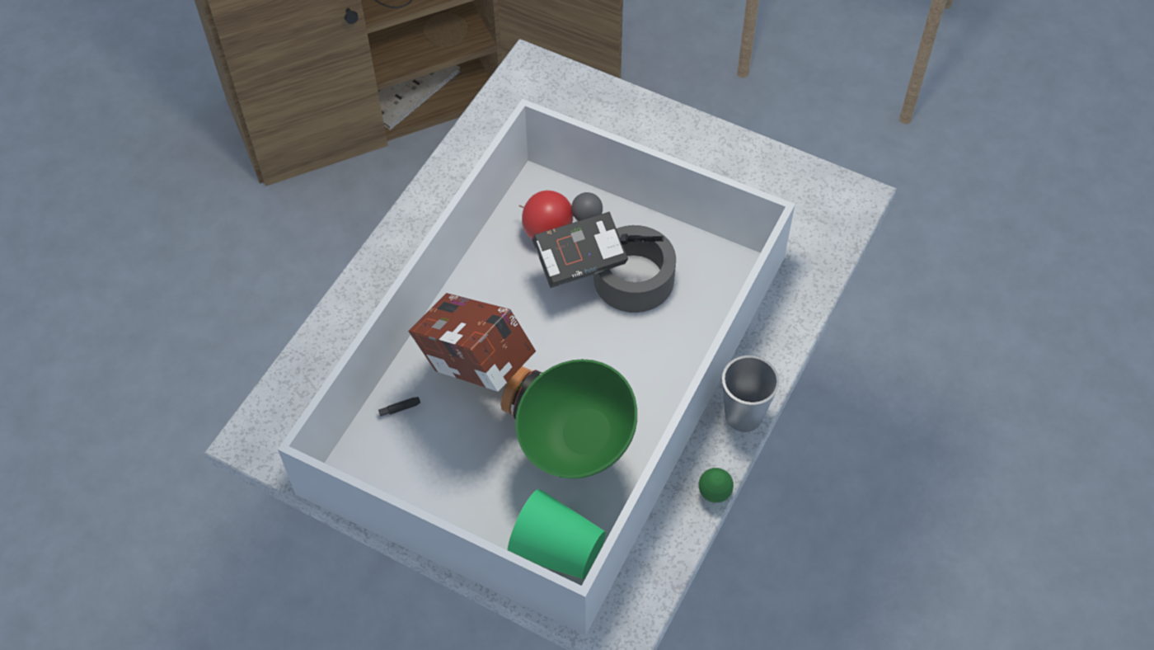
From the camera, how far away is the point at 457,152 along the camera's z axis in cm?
203.3

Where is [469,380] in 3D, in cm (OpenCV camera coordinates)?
(-12.9, 6.7, 170.0)

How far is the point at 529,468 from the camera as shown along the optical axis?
1.757 m

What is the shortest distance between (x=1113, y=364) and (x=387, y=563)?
147.6cm

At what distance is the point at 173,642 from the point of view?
2523mm

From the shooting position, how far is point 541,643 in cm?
251.7

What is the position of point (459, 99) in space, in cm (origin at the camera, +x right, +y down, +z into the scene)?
(-26.4, -50.6, 318.2)

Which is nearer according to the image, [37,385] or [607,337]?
[607,337]

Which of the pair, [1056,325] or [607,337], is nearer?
[607,337]

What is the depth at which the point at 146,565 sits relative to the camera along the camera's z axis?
102.48 inches

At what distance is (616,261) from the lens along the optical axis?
72.42 inches

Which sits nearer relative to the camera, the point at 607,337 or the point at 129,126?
the point at 607,337

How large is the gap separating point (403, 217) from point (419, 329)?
310 millimetres

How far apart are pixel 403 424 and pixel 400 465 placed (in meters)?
0.058

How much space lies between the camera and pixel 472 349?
1.627 meters

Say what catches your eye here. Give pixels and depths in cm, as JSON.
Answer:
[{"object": "box", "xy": [579, 249], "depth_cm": 183.5}]

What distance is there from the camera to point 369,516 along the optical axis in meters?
1.676

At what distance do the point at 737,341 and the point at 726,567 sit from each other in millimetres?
870
